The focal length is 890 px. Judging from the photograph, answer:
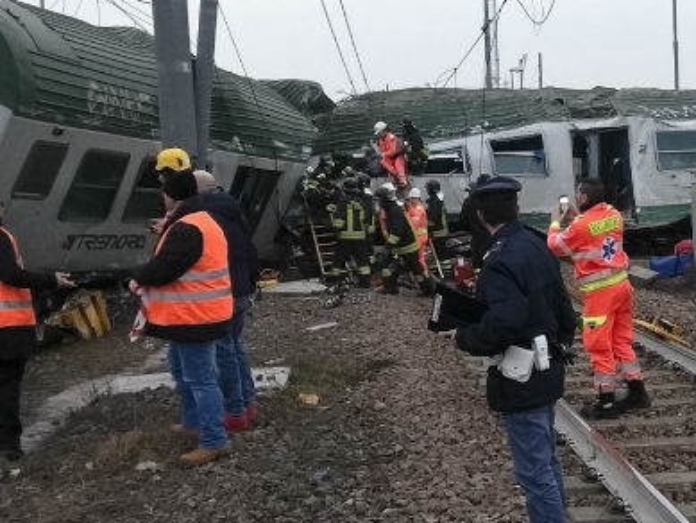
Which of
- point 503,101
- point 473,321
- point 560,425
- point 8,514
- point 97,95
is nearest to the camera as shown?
point 473,321

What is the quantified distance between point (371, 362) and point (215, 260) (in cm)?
321

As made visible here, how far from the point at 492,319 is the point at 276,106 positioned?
12.4m

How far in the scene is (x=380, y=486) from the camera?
4792 mm

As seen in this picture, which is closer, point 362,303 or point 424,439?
point 424,439

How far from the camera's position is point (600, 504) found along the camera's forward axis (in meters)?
4.44

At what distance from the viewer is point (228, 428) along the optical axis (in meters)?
5.80

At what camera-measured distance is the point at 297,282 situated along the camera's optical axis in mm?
14455

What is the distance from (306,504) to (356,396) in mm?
2305

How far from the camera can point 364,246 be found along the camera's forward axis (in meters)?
13.1

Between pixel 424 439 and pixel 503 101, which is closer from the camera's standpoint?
pixel 424 439

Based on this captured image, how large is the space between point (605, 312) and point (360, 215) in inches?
278

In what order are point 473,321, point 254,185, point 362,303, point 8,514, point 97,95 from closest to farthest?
point 473,321 < point 8,514 < point 97,95 < point 362,303 < point 254,185

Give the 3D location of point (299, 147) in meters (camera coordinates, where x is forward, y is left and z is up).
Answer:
(15.37, 0.84, 1.97)

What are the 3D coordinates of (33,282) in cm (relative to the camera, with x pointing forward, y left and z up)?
(520, 185, -12)

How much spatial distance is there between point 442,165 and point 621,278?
10.8 metres

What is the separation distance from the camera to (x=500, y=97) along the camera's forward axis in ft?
57.1

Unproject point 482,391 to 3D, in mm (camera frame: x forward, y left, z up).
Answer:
(6889, -1035, -1001)

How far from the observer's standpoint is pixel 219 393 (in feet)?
16.8

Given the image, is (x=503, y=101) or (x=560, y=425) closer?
(x=560, y=425)

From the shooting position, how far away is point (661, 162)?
55.4ft

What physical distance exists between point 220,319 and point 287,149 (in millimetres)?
9871

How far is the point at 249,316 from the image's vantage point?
11078 millimetres
